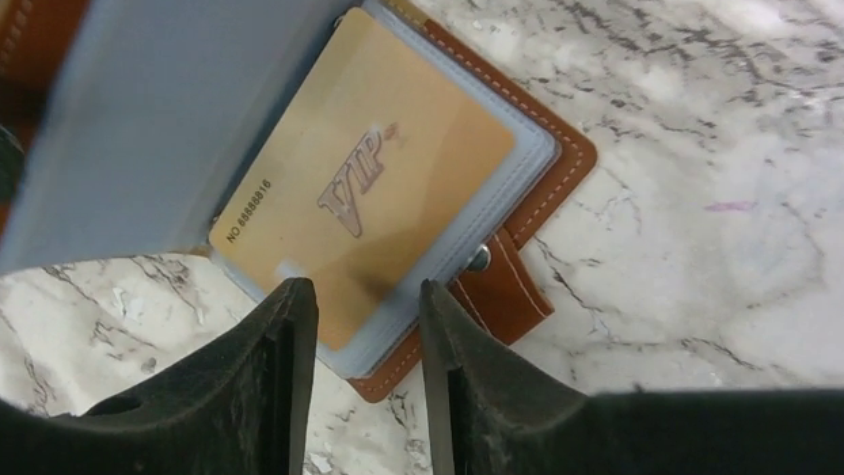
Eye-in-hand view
fingertip advance needed to reach the gold card = 1.3 inches
lateral correction for the gold card = Right: 0.2 inches
